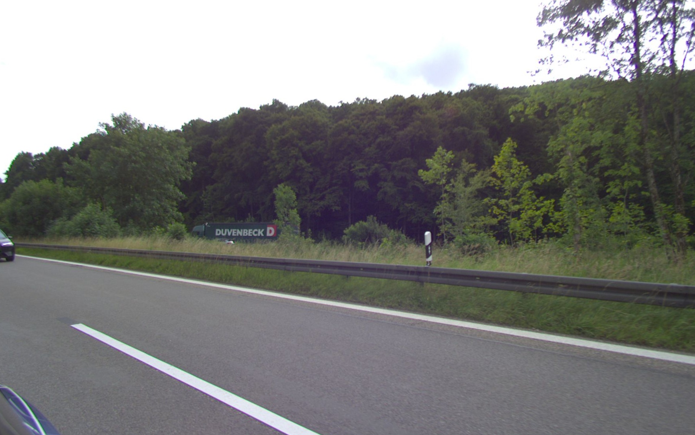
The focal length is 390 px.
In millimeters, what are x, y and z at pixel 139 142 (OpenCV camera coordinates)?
(-17993, -6308, 33979)

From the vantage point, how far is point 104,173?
32.1m

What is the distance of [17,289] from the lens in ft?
34.0

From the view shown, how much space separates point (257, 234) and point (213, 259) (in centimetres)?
3873

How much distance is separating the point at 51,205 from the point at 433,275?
1592 inches

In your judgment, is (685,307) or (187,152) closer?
(685,307)

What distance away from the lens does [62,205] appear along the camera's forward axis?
3712 centimetres

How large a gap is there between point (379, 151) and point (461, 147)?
598 inches

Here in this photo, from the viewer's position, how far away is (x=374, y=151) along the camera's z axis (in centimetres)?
7514

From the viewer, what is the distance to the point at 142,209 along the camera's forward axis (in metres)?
33.1

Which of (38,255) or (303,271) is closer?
(303,271)

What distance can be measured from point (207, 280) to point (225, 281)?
2.73 ft

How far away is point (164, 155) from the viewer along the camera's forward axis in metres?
34.0

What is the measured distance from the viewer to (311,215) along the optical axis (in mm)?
76549

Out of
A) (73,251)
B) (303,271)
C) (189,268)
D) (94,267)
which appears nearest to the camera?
(303,271)

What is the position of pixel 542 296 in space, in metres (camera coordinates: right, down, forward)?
(3.21, 1.26, 6.46)

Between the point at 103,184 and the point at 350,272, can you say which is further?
the point at 103,184

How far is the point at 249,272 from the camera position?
10701 mm

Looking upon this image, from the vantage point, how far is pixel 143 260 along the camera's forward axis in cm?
1573

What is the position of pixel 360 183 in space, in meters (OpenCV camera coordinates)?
(2.41, -6.14, 73.89)

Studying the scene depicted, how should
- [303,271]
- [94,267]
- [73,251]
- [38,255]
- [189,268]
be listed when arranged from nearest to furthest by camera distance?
[303,271] < [189,268] < [94,267] < [73,251] < [38,255]

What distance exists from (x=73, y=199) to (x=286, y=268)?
39897 millimetres

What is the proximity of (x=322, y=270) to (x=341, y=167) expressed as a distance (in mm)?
66344
